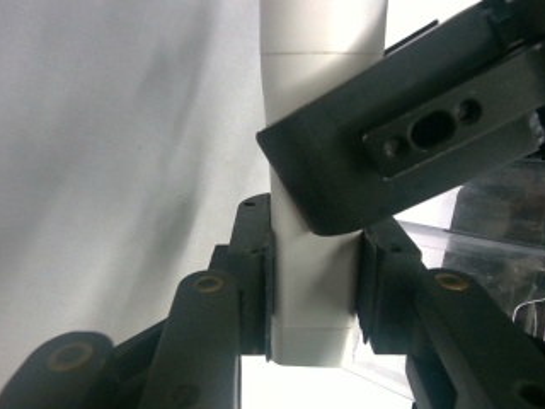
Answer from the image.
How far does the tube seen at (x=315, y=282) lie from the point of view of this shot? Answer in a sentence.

The estimated depth of the tube seen at (x=315, y=282) from the camera is 0.087 m.

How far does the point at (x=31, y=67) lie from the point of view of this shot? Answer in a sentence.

The estimated depth of the point at (x=31, y=67) from the camera is 0.080 m.

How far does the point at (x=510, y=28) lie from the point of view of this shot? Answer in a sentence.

The estimated depth of the point at (x=510, y=28) from the camera is 0.077 m.

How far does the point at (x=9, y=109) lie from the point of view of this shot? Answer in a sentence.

The estimated depth of the point at (x=9, y=109) from the camera is 0.078 m.

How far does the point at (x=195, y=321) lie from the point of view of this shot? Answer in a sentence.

The estimated depth of the point at (x=195, y=321) from the camera is 0.060 m.

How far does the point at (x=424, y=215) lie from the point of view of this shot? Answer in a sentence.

The estimated depth of the point at (x=424, y=215) from the camera is 0.201 m.

